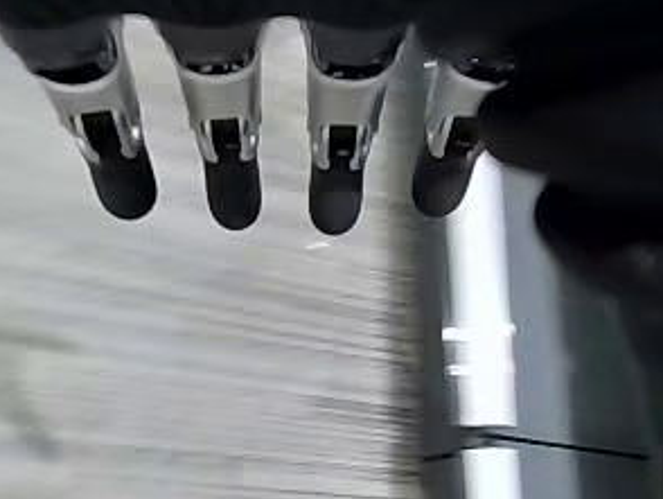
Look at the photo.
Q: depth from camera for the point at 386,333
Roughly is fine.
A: roughly 0.75 metres
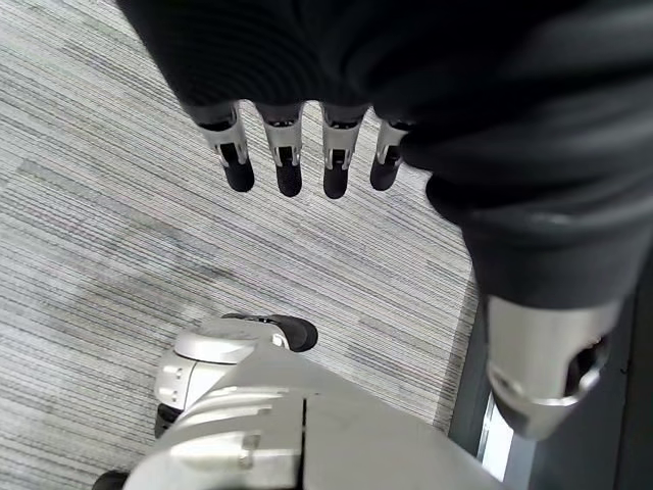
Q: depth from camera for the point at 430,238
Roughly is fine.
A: roughly 0.76 metres
